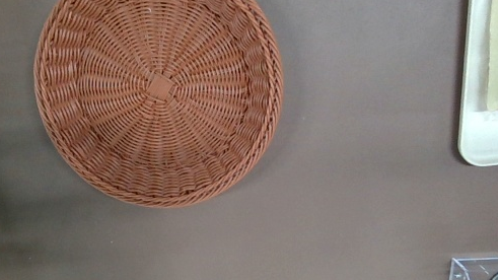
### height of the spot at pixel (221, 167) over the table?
3.5 centimeters

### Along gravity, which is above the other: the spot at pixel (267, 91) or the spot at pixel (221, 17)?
The spot at pixel (267, 91)

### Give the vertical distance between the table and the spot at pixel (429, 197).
0.0 centimeters

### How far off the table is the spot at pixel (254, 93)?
2.6 centimeters

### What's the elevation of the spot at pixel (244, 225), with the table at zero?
0.0 centimeters

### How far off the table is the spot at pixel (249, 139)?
4.1 centimeters

